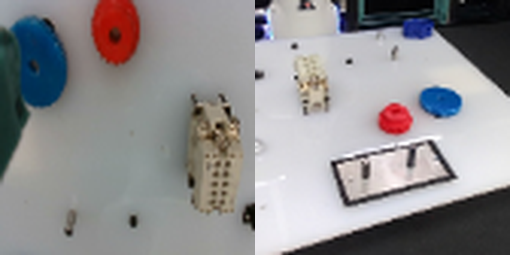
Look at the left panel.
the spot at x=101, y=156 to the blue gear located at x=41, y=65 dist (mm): 137
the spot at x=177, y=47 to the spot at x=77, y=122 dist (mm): 151
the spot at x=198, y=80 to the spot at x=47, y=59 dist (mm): 179
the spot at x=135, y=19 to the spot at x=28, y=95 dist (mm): 158
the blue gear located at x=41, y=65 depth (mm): 255
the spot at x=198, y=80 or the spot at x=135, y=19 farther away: spot at x=198, y=80
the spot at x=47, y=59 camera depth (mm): 252
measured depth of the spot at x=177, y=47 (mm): 246
